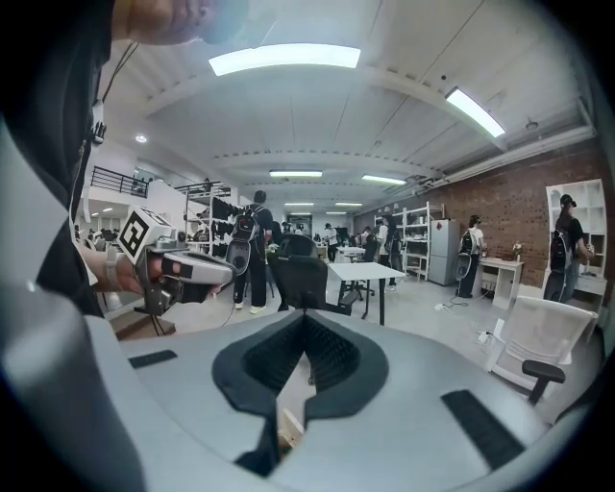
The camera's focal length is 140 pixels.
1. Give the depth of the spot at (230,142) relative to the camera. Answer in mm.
2340 mm
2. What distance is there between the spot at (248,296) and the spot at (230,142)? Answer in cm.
302.0 cm
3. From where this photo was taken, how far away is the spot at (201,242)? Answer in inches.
92.1 in
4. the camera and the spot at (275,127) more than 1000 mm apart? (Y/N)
Y
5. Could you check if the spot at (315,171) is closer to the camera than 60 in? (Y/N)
N
